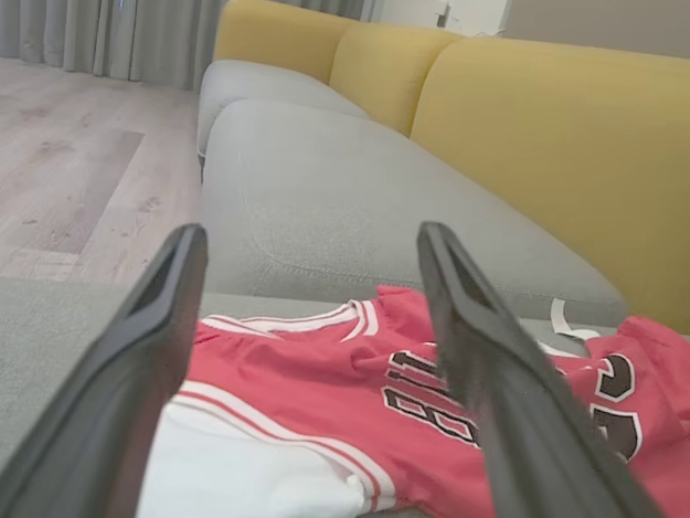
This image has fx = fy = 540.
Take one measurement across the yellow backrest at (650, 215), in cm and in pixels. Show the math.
True size ≈ 39.7 cm
Endpoints: (630, 305), (686, 60)
Size in the image = √((686 - 630)² + (305 - 60)²) = 251 px
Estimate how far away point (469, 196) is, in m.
1.003
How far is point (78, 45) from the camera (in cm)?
334.1
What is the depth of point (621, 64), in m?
0.962
